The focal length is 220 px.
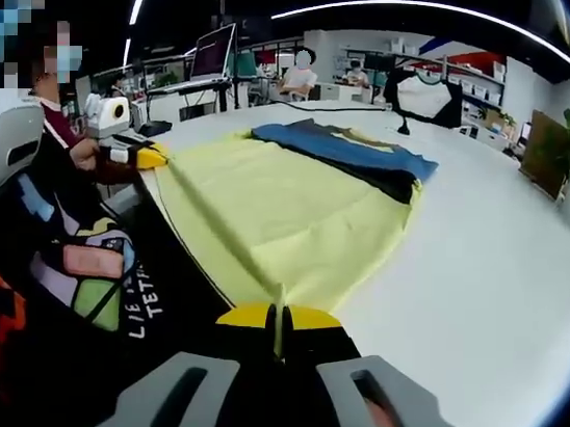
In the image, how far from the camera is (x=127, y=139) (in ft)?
0.960

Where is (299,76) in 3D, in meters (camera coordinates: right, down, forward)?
(0.180, -1.665, 2.288)

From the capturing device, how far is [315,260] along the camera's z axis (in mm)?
160

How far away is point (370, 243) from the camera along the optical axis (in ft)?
0.570

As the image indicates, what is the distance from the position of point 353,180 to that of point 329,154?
0.246ft

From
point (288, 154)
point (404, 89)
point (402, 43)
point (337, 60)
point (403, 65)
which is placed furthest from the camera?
point (337, 60)

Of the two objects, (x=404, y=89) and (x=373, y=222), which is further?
(x=404, y=89)

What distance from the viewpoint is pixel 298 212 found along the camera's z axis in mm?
210

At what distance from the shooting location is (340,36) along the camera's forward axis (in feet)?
14.869

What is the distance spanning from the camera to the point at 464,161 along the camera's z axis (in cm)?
39.2

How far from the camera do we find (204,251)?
0.168 metres

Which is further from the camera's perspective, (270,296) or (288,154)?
(288,154)

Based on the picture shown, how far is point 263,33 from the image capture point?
166.2 centimetres

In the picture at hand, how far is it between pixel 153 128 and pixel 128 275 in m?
0.475

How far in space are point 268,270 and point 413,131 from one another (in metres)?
0.672

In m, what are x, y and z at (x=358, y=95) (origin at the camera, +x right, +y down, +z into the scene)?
(1.371, -2.173, 3.462)

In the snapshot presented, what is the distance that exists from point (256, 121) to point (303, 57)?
231.2 centimetres

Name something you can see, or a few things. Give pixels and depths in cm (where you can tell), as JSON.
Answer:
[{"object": "person", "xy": [75, 268]}, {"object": "counter", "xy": [490, 259]}, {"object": "garment", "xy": [271, 211], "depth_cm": 21.0}, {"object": "laptop", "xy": [210, 56], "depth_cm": 74.5}]
